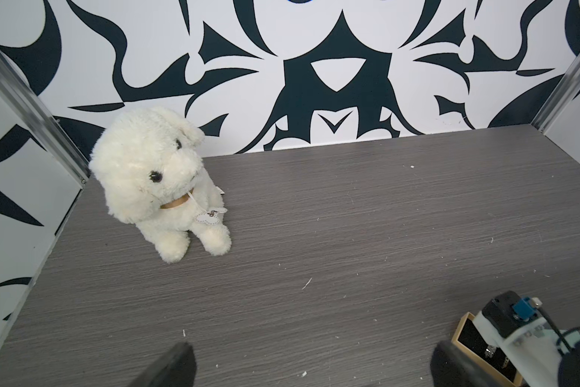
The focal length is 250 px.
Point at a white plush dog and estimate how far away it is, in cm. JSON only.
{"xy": [163, 196], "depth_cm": 31.7}
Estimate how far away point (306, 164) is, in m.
0.59
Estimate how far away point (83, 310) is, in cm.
37.3
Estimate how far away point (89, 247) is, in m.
0.44
